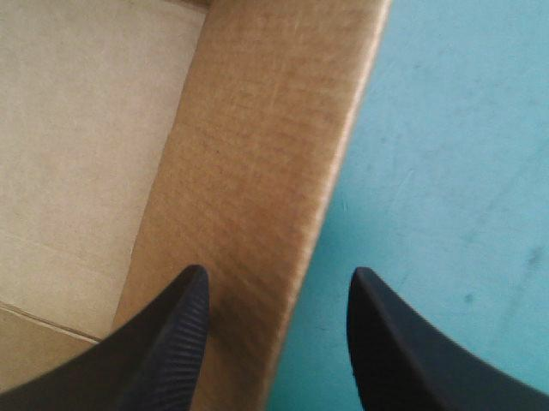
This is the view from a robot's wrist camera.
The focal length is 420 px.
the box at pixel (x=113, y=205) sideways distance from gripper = left 8 cm
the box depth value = 21 cm
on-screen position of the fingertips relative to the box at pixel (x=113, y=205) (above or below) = below
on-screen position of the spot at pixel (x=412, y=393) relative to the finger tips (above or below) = below
